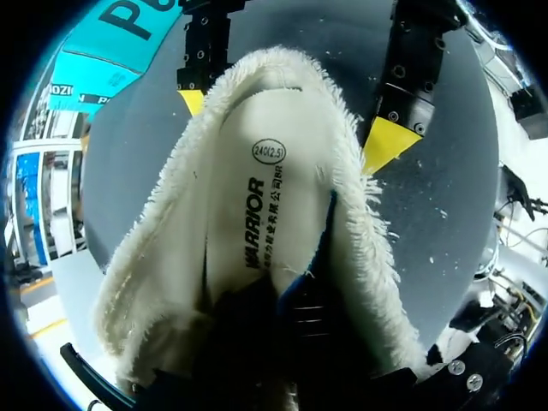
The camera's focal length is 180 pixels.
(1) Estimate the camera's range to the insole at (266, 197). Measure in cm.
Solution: 8 cm
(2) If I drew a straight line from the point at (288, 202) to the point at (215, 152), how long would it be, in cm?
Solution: 4 cm
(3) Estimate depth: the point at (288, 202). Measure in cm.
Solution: 8 cm
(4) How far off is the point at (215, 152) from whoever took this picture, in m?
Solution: 0.08 m
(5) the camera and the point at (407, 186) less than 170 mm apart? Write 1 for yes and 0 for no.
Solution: 1
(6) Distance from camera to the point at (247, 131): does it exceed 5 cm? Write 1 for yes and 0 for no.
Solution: 1
